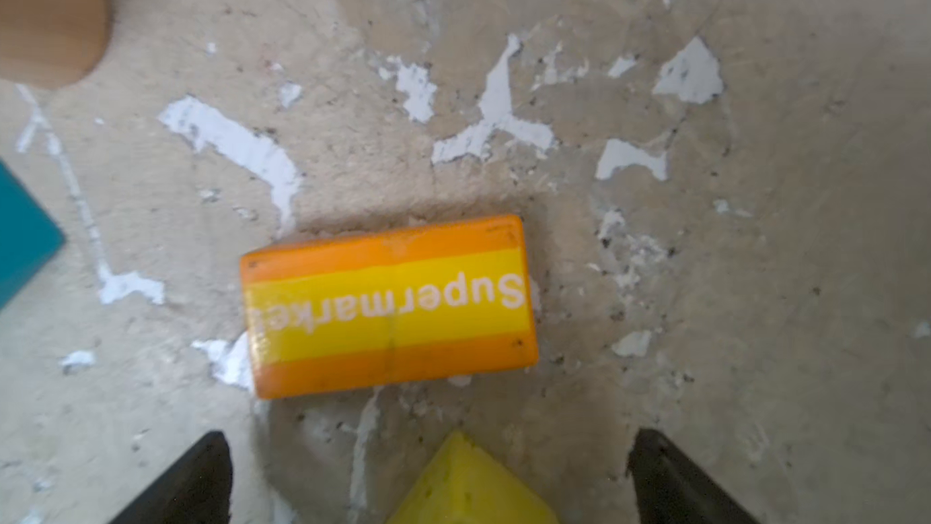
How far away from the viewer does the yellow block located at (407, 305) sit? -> 9.2 cm
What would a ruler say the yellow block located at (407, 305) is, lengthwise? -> 5.7 cm
